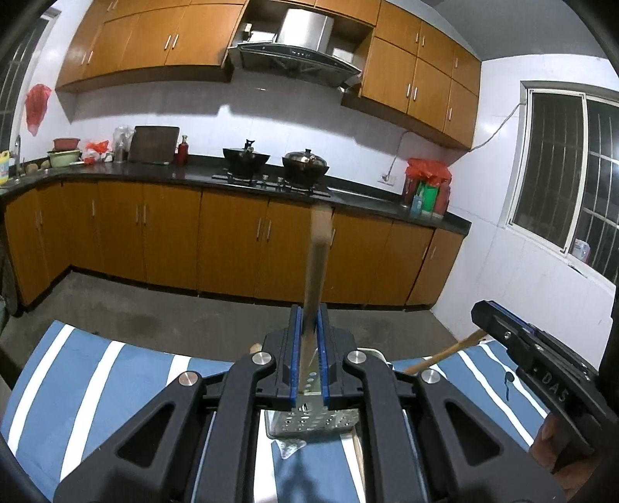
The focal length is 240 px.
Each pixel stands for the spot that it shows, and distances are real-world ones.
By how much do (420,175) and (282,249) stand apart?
1.36 m

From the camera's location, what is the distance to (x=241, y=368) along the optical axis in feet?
0.23

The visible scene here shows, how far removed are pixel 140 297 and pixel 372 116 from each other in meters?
2.26

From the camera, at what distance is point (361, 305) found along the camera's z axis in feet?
5.94

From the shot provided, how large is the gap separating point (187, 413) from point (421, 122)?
199.6cm

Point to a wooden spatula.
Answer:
(317,267)

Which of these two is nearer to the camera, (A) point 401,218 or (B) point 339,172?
(A) point 401,218

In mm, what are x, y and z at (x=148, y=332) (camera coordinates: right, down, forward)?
(-895, 454, 1054)

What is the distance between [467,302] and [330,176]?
153.9 centimetres

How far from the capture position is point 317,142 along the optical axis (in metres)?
1.78

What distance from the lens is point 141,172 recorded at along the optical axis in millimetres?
1174

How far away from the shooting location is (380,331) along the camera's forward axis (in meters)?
1.58

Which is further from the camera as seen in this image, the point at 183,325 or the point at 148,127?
the point at 148,127

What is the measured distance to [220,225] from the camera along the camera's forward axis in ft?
4.30

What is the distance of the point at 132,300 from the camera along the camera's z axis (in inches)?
48.27

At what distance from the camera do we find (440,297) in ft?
6.22

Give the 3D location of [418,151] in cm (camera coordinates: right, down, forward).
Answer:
(103.7, -93.6, 194.5)

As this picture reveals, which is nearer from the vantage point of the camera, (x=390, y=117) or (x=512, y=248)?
(x=512, y=248)
